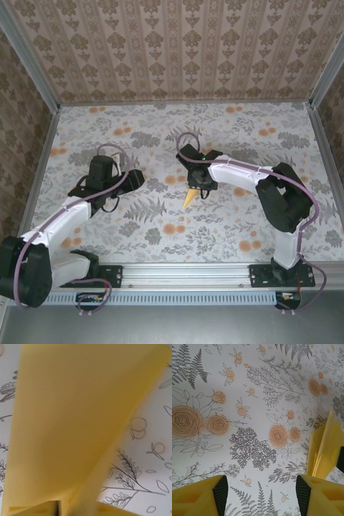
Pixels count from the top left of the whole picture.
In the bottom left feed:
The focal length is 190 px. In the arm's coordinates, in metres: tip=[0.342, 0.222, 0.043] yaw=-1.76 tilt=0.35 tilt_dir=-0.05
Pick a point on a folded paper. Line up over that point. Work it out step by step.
Folded paper: at (78, 419)
Going straight down, the gripper lands at: (73, 489)
Gap right in the picture ≈ 0.003 m
Gap up in the picture ≈ 0.044 m
Picture right, in the arm's axes = (cos(yaw), sin(yaw)) = (cos(-1.76), sin(-1.76)) = (-0.188, -0.982)
Picture up, in the arm's axes = (-sin(yaw), cos(yaw)) = (0.982, -0.188)
Move = gap right × picture right + gap up × picture up = 0.003 × (-0.188, -0.982) + 0.044 × (0.982, -0.188) = (0.043, -0.011) m
New position = tip + move = (0.342, 0.222) + (0.043, -0.011) = (0.385, 0.211) m
Length of the move = √(0.043² + (-0.011)²) = 0.044 m
Lined up before moving (within 0.02 m)? 0.044 ≥ 0.02, so no
